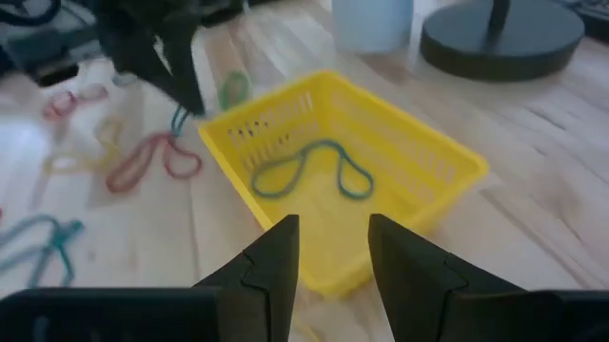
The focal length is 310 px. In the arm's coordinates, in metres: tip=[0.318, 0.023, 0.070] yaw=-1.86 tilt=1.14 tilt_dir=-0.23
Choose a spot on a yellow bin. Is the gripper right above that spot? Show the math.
Yellow bin: at (423, 167)
Going straight down, the gripper lands at: (346, 318)
Error right in the image ≈ 0.056 m
Error up in the image ≈ 0.073 m
Image right, in the arm's axes = (cos(yaw), sin(yaw)) = (cos(-1.86), sin(-1.86)) = (-0.285, -0.958)
Image up, in the arm's axes = (-sin(yaw), cos(yaw)) = (0.958, -0.285)
Move = error right × image right + error up × image up = 0.056 × (-0.285, -0.958) + 0.073 × (0.958, -0.285) = (0.054, -0.074) m
New position = tip + move = (0.318, 0.023) + (0.054, -0.074) = (0.372, -0.051) m
Distance to move = √(0.054² + (-0.074)²) = 0.092 m
Lined up (within 0.02 m)? 0.092 ≥ 0.02, so no
